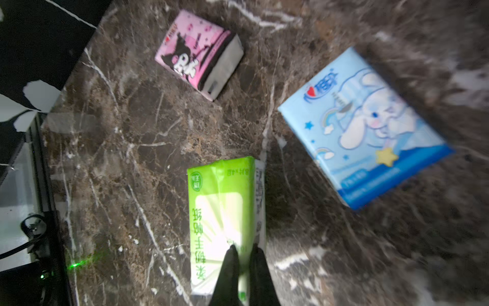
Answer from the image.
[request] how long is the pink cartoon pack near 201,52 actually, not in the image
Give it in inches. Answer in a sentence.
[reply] A ruler laid along the pink cartoon pack near 201,52 would read about 2.9 inches.
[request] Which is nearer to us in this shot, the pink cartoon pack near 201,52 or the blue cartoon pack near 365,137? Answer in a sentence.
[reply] Of the pink cartoon pack near 201,52 and the blue cartoon pack near 365,137, the lower depth value goes to the blue cartoon pack.
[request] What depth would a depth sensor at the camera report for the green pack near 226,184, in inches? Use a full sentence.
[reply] The distance between the camera and the green pack near 226,184 comes out to 3.9 inches.
